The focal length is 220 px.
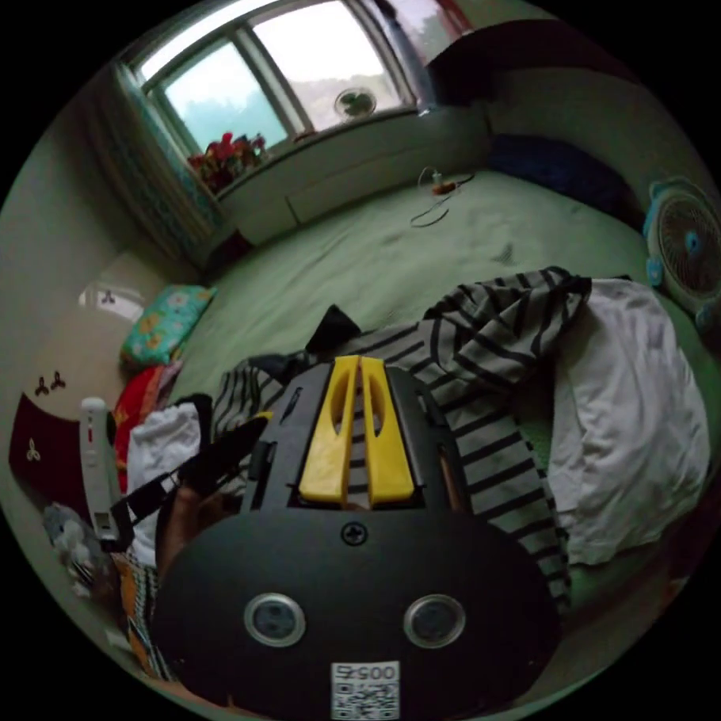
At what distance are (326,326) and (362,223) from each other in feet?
2.32

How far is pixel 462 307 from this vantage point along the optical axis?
33.5cm

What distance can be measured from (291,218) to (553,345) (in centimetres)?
154.2

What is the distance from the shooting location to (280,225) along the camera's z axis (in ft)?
4.18

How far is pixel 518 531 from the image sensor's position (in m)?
0.17

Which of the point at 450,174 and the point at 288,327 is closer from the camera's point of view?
the point at 288,327

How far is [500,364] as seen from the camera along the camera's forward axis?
0.771ft

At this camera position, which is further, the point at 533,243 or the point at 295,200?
the point at 295,200

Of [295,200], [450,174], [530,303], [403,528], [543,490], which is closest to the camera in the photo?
[403,528]

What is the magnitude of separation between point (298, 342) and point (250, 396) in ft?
0.53

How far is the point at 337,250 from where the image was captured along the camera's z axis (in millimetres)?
765

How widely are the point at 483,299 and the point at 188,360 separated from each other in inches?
40.11

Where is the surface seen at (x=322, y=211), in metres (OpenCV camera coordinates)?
(-0.248, -0.954, 1.234)

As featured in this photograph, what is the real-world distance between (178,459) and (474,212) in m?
1.07

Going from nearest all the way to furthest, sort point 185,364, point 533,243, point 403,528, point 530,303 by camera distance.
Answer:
point 403,528, point 530,303, point 533,243, point 185,364

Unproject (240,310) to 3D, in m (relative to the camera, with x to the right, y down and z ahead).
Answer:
(-0.469, -0.194, 0.783)

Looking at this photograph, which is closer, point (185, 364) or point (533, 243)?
point (533, 243)

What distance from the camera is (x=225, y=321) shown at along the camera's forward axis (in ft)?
2.62

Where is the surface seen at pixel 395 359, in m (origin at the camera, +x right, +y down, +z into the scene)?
(0.056, -0.002, 0.352)

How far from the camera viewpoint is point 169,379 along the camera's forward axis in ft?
2.28

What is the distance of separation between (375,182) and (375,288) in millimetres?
1093

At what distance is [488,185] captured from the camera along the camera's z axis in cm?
71.6

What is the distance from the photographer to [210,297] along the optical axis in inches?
41.31
